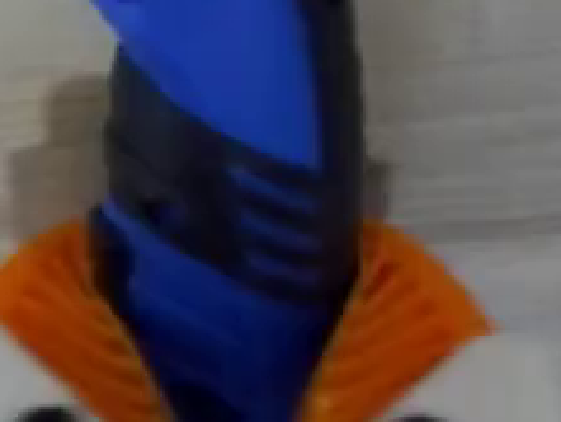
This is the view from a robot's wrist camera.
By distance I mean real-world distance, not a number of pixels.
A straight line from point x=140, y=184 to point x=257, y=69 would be 3.2 cm long.
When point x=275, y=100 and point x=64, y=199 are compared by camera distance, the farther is point x=64, y=199.
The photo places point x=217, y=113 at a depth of 16.8 cm.
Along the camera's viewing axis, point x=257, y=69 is 16.5 cm out.
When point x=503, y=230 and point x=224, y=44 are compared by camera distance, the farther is point x=503, y=230.
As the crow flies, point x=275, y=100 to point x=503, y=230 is 7.2 cm.
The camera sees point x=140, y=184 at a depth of 17.6 cm.
